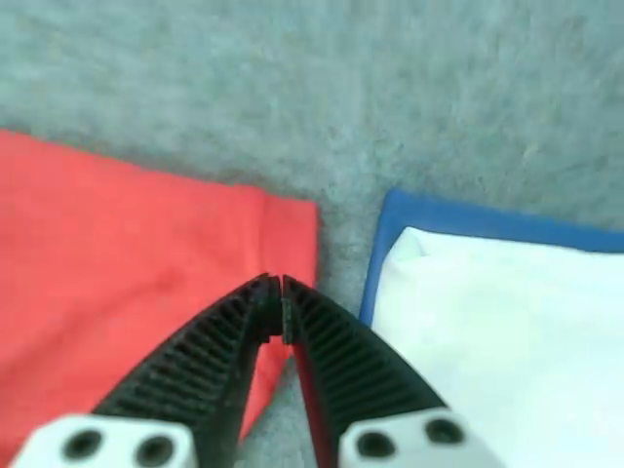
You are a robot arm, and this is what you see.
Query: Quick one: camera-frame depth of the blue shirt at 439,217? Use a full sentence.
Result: Looking through the camera, the blue shirt at 439,217 is about 0.157 meters away.
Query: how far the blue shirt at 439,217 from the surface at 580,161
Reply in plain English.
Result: Straight-line distance, the blue shirt at 439,217 to the surface at 580,161: 0.059 meters.
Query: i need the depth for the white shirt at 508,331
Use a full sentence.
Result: The range from the camera to the white shirt at 508,331 is 0.152 meters.
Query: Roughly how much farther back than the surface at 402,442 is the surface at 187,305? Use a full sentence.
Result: The extra depth of the surface at 187,305 over the surface at 402,442 is 0.093 meters.
